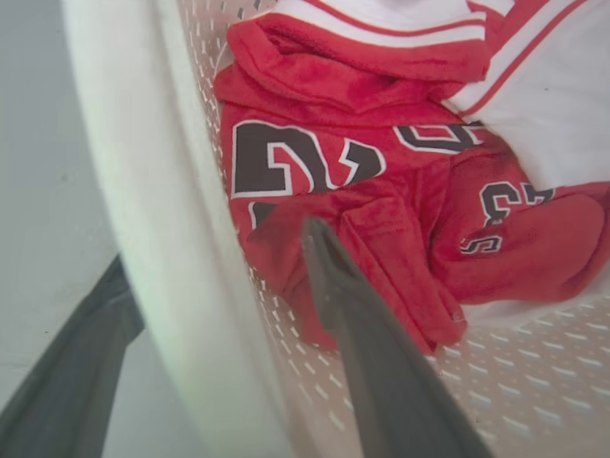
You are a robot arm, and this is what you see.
**Question:** Depth reading at the spot at pixel column 524, row 348? (Unit: inches) A rough figure will do. Digits only.
**Answer:** 8

**Question:** Depth reading at the spot at pixel column 437, row 33? (Unit: inches) A rough figure will do. Digits only.
**Answer:** 7

**Question:** Depth reading at the spot at pixel column 247, row 75? (Unit: inches) A rough figure will do. Digits only.
**Answer:** 7

**Question:** Depth reading at the spot at pixel column 584, row 366? (Unit: inches) A rough figure will do. Digits only.
**Answer:** 7

**Question:** Depth reading at the spot at pixel column 477, row 181? (Unit: inches) A rough figure will do. Digits only.
**Answer:** 9

**Question:** Depth reading at the spot at pixel column 313, row 26? (Unit: inches) A rough figure will do. Digits only.
**Answer:** 7

